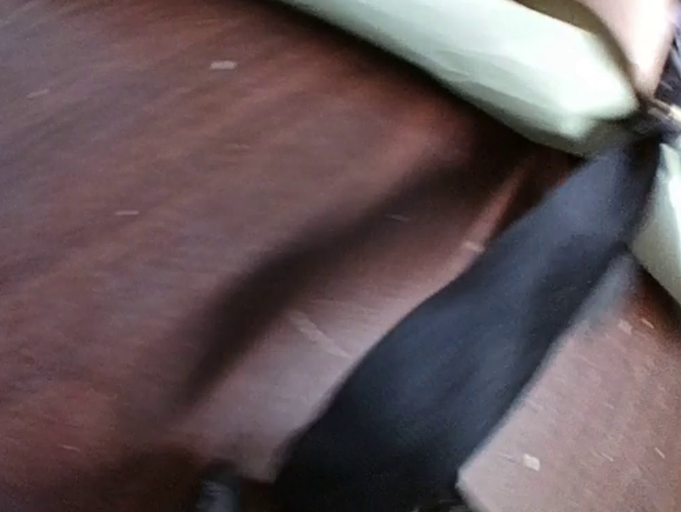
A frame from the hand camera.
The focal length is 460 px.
Relative to the camera, the surface at (626, 80) sits at a depth of 12.9 cm.
Between the surface at (214, 434) and the surface at (7, 297), the distance is 5.9 cm.
From the surface at (54, 418) to the surface at (243, 250) it is 6.3 cm.
The distance between the camera and the surface at (75, 472) comes out to 8.4 cm.
The surface at (7, 297) and the surface at (243, 250) differ in depth, and the closer of them is the surface at (7, 297).
From where the picture was taken, the surface at (214, 434) is about 10.1 cm away.
